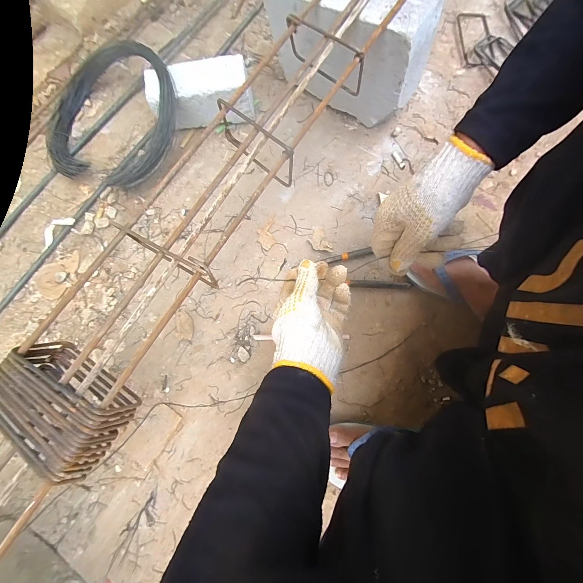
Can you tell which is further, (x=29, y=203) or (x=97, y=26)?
(x=97, y=26)

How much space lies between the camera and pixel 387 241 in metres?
0.317

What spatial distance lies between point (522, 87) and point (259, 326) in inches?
17.83

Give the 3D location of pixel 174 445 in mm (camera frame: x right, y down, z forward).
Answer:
(-202, 266, 474)

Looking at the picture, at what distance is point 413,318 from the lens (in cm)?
50.6

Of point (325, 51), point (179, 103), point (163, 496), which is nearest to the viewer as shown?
point (325, 51)

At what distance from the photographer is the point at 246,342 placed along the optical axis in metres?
0.515

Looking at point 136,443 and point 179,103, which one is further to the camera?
point 179,103

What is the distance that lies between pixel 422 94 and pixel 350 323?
523 millimetres

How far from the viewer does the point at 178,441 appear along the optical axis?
1.562ft

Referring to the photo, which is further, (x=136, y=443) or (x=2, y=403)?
(x=136, y=443)

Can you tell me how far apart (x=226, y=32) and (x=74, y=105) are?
1.295 ft

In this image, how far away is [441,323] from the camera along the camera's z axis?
502mm

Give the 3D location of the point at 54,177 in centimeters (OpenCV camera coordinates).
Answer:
(-50.7, -24.5, 58.8)

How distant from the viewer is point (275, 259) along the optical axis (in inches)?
21.52

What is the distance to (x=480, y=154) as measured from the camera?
9.37 inches

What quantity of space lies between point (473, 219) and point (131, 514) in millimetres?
803

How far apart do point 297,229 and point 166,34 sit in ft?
2.013

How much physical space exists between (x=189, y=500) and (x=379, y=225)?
513 mm

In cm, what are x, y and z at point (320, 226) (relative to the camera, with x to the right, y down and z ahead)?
(6.0, -13.2, 55.6)

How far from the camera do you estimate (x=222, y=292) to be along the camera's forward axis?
1.762 feet

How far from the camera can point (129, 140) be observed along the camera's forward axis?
0.608 meters

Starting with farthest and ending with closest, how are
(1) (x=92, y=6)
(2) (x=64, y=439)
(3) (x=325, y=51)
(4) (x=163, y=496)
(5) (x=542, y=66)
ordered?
(1) (x=92, y=6) > (4) (x=163, y=496) > (3) (x=325, y=51) > (2) (x=64, y=439) > (5) (x=542, y=66)
